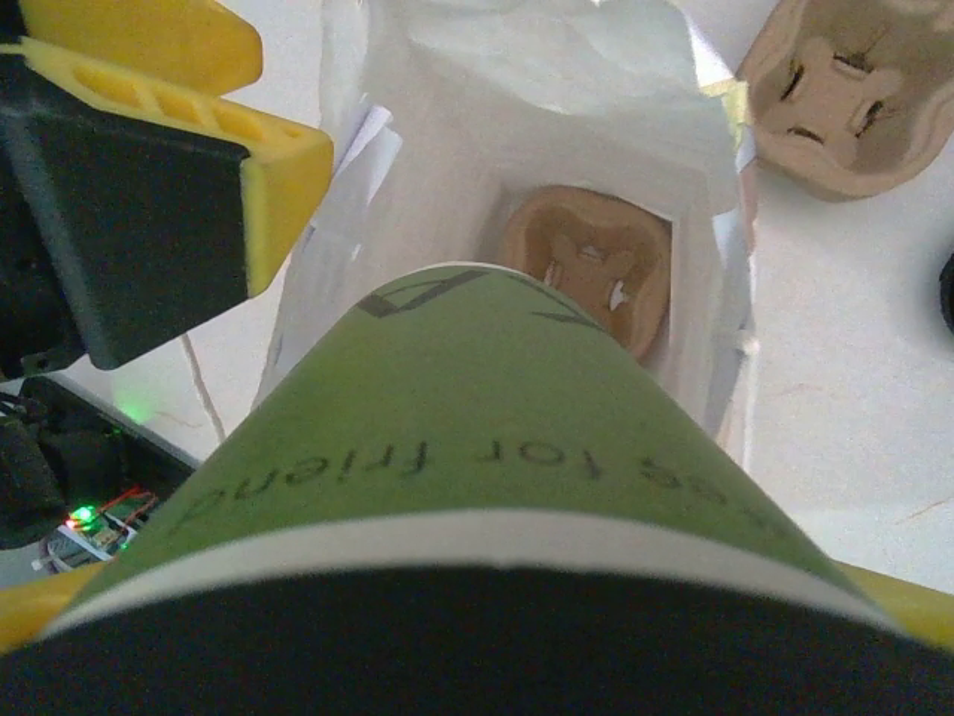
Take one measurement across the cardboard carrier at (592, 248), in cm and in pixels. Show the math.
True size ~ 10.2 cm
Edge pixels: (526, 201), (668, 301)
Apparent size = sqrt((668 - 526)**2 + (301 - 201)**2) = 174 px
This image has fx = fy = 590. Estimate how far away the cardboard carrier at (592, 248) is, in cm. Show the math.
Distance from the camera = focal length * true size / apparent size = 590 * 10.2 / 174 = 34.6 cm
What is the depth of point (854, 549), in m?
0.371
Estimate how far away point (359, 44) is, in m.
0.169
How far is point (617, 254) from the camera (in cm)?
35.3
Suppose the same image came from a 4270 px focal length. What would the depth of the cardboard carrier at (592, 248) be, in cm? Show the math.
Distance from the camera = focal length * true size / apparent size = 4270 * 10.2 / 174 = 250.3 cm
